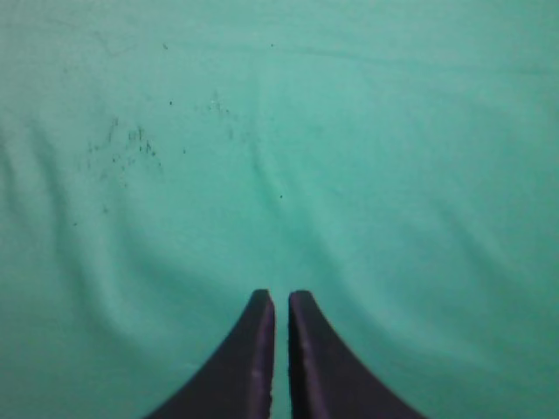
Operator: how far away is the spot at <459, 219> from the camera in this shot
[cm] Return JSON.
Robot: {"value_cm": 29.0}
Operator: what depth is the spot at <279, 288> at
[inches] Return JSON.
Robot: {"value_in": 10.7}
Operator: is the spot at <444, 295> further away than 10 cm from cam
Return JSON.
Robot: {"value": true}
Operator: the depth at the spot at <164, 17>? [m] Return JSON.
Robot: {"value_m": 0.363}
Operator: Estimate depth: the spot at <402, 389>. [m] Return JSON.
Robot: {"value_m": 0.250}
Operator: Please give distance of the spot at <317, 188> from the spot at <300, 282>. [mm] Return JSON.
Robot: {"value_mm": 67}
